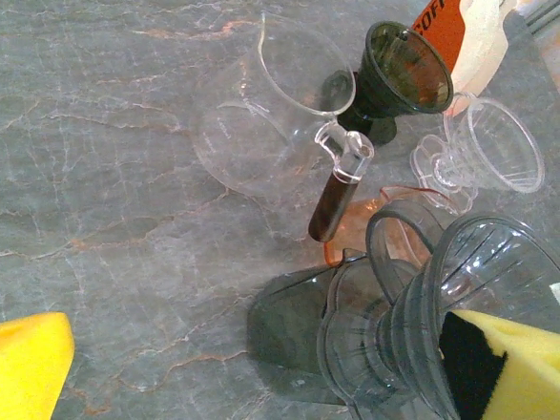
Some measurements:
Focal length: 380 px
the dark funnel-shaped dripper at (403, 62) horizontal side vs hand: right
remaining stroke from the gripper tips to the dark funnel-shaped dripper at (403, 62): 345 millimetres
wrist cam up-down from the gripper's centerline to the dark funnel-shaped dripper at (403, 62): up 24 millimetres
